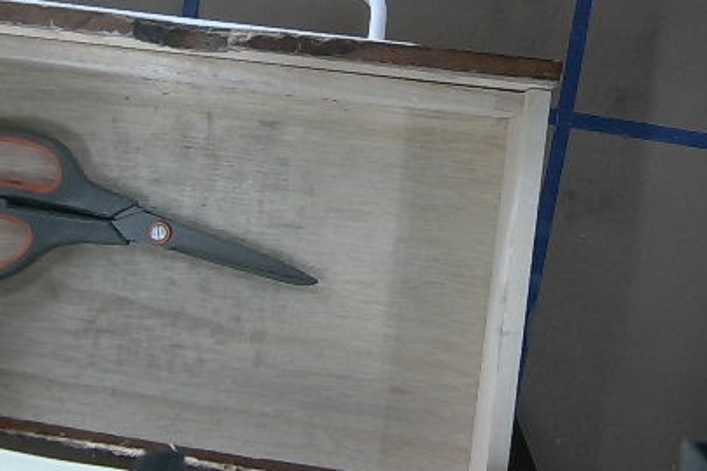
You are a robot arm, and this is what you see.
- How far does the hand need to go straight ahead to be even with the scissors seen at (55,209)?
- ~240 millimeters
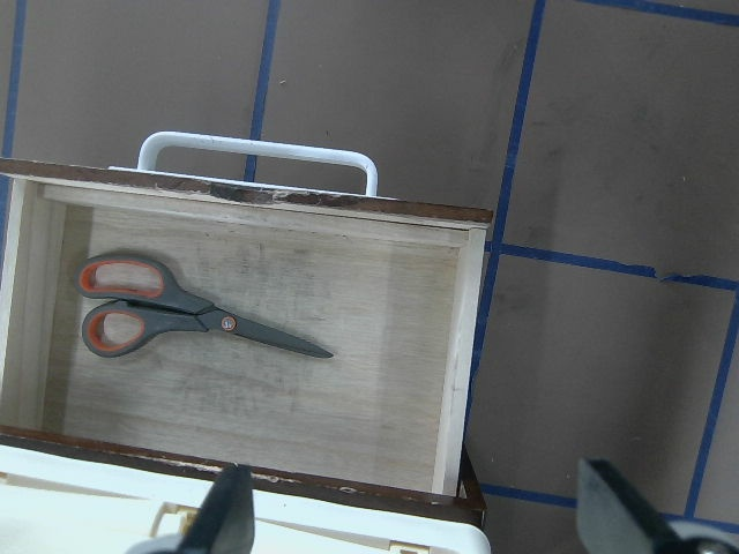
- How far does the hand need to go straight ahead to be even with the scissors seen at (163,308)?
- ~241 millimeters
